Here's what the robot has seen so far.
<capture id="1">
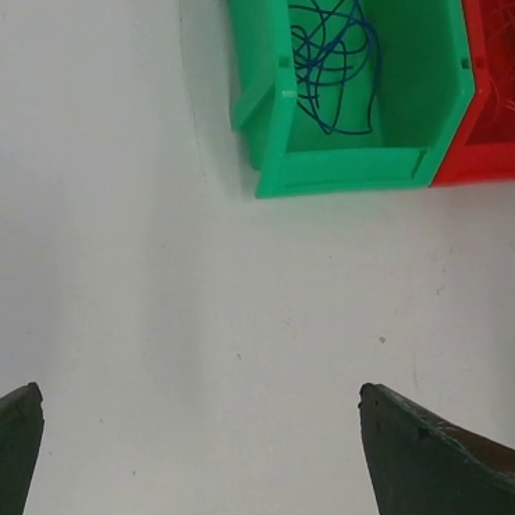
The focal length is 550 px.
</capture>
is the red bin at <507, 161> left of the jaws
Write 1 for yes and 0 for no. 0
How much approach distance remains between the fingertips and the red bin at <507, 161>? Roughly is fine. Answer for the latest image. 9 inches or so.
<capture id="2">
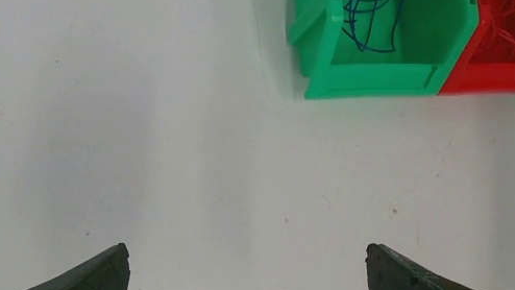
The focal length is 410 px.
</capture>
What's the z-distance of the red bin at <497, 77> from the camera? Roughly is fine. That's 14 inches.
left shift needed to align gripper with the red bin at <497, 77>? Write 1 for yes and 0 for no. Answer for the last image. 0
